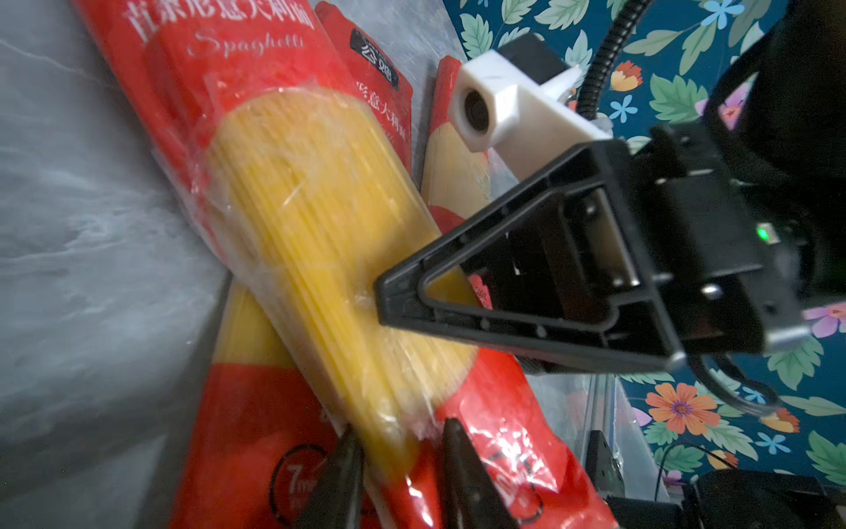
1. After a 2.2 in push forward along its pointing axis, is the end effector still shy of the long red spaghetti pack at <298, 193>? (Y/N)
N
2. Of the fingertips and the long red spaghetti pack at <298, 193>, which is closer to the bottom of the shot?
the fingertips
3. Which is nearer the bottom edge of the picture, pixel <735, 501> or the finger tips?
pixel <735, 501>
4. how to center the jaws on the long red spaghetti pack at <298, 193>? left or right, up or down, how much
1.2 in left; 2.6 in up
